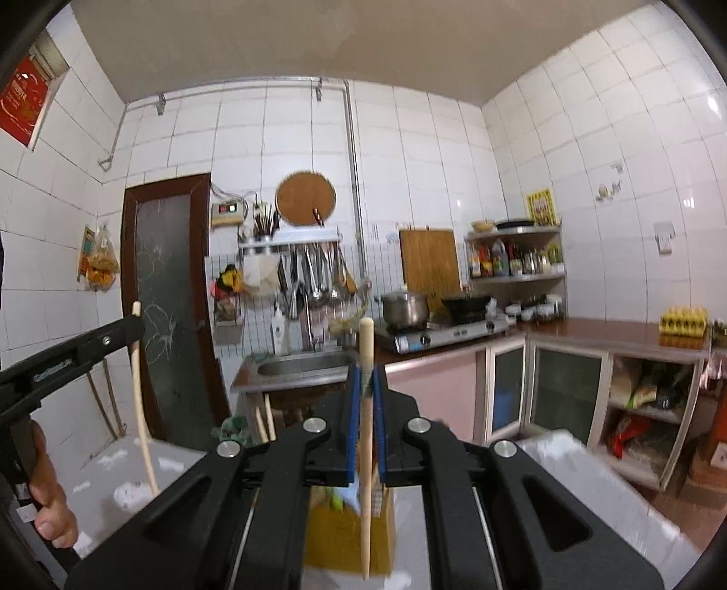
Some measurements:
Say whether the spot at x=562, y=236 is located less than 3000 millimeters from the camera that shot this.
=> yes
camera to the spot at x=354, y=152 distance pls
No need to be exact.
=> 169 centimeters
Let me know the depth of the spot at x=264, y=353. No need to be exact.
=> 151 centimeters
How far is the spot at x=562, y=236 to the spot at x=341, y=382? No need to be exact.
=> 178 centimeters
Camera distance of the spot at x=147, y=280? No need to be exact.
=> 134 centimeters
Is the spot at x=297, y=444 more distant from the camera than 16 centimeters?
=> no
